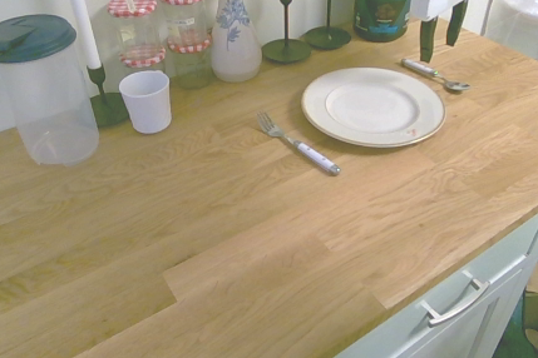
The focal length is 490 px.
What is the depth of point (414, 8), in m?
0.811
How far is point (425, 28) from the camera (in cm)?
86.1
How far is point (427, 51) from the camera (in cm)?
89.2
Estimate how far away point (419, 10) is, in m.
0.806
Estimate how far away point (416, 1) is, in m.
0.803
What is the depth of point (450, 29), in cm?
93.8
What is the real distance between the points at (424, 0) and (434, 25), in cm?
7.6
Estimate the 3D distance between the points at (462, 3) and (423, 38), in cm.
10.4
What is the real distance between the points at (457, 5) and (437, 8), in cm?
11.1
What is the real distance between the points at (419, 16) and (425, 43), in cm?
8.3
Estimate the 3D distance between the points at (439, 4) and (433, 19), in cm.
3.0
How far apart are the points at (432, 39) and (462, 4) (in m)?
0.099
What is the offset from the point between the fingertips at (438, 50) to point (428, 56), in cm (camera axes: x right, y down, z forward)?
-3.0, 1.7, -3.4
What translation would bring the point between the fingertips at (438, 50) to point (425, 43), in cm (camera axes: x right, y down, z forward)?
-3.9, -0.5, -5.0
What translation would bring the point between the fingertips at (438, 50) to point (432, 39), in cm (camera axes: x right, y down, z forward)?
-3.1, -1.0, -6.1
